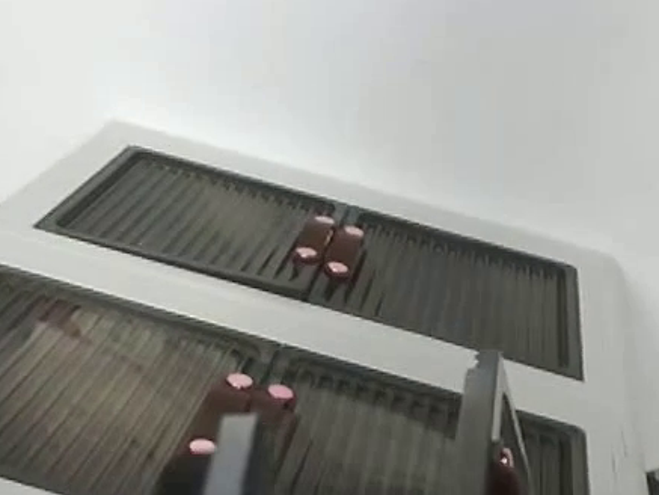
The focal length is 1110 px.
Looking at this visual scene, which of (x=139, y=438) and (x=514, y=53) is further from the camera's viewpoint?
(x=514, y=53)

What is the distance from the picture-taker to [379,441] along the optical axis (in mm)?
607

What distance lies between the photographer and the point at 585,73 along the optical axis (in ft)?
2.931

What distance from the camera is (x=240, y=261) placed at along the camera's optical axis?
0.782 meters

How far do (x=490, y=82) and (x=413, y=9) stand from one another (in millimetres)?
85

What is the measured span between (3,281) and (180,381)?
0.141 meters

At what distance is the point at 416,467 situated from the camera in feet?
1.945

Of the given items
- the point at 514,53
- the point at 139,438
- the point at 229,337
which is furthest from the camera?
the point at 514,53

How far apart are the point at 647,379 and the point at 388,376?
39.2 centimetres

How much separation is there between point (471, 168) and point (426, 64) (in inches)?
3.73

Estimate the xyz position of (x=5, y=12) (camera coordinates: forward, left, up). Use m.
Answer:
(0.990, 0.281, 0.202)

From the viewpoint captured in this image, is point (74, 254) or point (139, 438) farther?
point (74, 254)

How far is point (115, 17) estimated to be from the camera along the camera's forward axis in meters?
0.966

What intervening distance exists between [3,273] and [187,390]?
15.7 centimetres

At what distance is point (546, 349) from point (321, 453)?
0.762ft

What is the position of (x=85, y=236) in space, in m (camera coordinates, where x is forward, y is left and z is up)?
(0.772, 0.168, 0.007)

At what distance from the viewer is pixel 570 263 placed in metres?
0.904

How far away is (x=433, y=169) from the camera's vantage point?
3.113ft

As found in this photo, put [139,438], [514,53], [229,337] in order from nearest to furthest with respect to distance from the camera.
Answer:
[139,438]
[229,337]
[514,53]

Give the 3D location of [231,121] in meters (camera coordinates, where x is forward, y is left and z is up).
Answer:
(0.974, 0.084, 0.108)

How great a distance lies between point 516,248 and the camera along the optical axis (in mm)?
905

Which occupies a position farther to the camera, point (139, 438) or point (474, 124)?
point (474, 124)

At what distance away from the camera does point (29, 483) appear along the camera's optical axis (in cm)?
51.1
